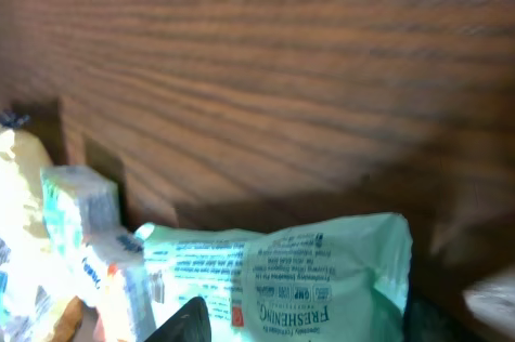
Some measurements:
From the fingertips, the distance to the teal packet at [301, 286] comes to 11 mm.
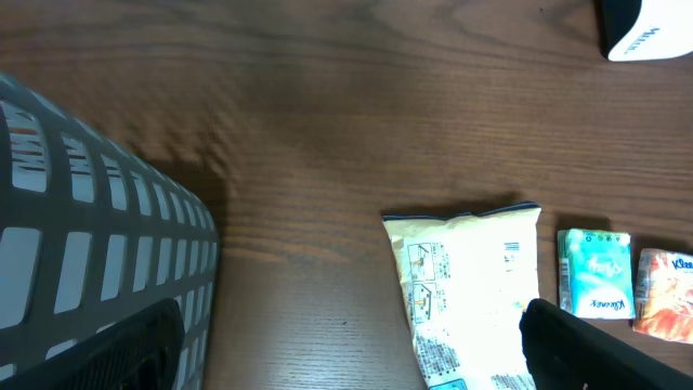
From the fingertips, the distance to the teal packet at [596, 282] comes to 288 mm.
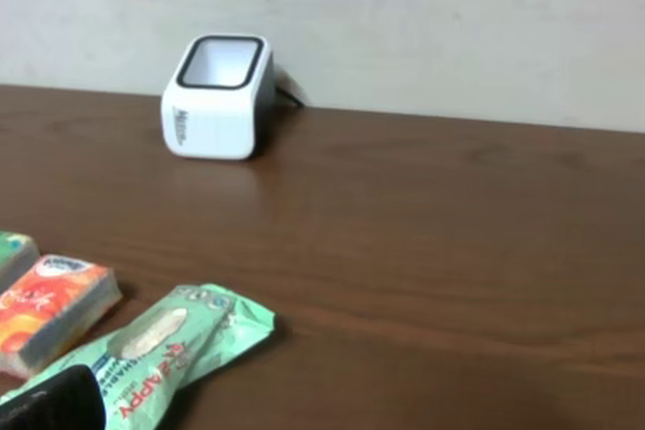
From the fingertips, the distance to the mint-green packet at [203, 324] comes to 218 mm.
